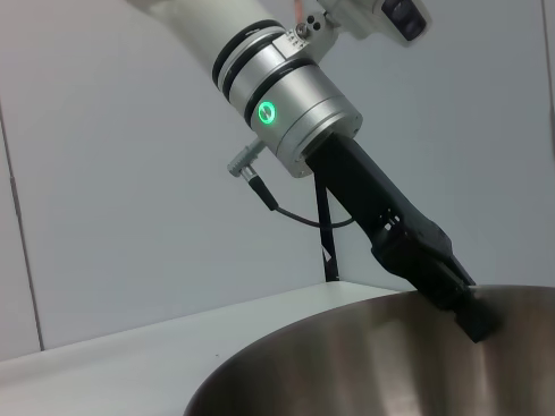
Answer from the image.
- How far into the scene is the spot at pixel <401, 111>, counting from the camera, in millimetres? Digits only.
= 824
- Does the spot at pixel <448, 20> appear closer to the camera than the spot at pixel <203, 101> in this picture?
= Yes
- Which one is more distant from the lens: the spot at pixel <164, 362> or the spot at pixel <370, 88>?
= spot at pixel <370, 88>
